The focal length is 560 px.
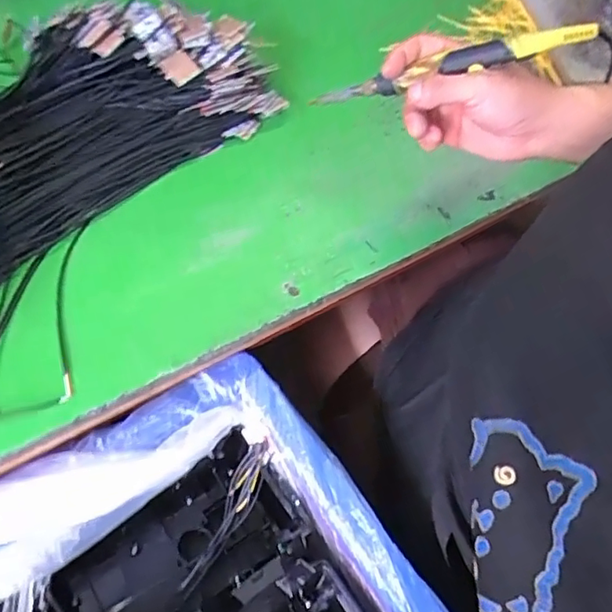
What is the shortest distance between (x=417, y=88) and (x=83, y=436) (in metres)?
0.35

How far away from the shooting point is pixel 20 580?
0.38m

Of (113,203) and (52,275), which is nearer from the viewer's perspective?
(52,275)

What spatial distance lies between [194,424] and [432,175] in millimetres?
302

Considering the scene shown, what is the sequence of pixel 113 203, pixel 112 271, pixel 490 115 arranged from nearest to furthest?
pixel 490 115 < pixel 112 271 < pixel 113 203

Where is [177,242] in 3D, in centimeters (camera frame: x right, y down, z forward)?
(-10.7, -5.3, 46.8)

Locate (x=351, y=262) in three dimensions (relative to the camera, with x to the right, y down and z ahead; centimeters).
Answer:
(3.8, -3.6, 47.0)

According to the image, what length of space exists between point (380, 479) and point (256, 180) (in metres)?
0.29

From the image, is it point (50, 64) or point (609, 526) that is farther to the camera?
point (50, 64)

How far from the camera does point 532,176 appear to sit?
20.33 inches

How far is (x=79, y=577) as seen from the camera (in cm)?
46.4

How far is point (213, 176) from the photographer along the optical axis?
51.2 cm

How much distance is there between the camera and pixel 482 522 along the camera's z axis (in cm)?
23.3

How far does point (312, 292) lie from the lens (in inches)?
17.79

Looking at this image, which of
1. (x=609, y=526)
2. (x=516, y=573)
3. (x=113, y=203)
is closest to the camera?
(x=609, y=526)

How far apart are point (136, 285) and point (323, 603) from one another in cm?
30.8

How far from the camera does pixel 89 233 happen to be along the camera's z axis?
1.532 ft

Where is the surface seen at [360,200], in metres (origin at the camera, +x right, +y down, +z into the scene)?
(0.048, -0.093, 0.504)

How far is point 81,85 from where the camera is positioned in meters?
0.52

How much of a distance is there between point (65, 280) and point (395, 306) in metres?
0.29

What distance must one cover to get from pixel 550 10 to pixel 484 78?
0.34m

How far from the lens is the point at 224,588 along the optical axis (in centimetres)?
47.5

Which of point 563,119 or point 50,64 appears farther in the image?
point 50,64
